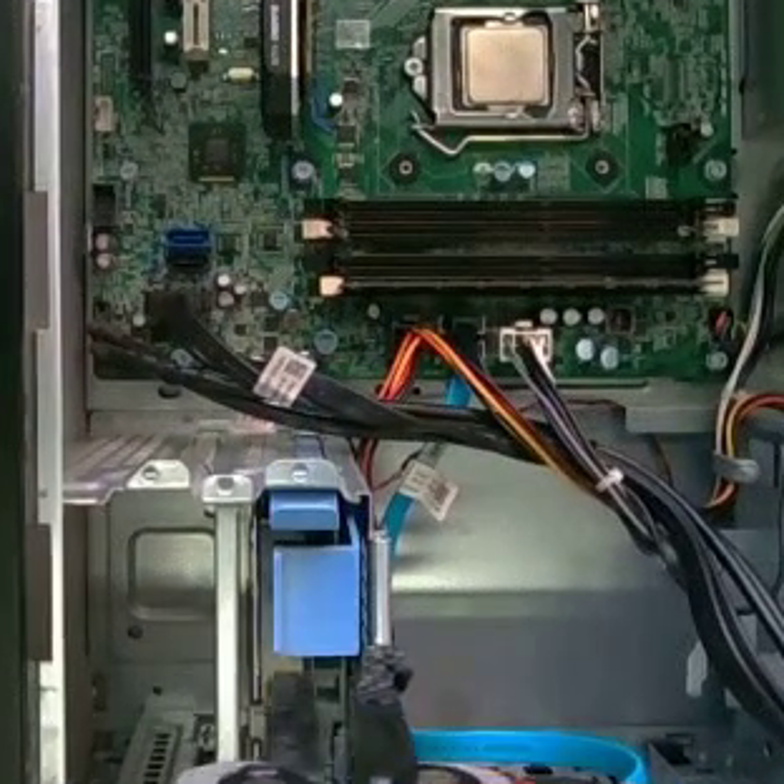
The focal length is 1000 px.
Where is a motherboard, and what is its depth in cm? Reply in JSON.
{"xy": [410, 11], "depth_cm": 37.7}
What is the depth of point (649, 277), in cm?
37.1
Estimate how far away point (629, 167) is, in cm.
37.7
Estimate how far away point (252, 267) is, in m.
0.376
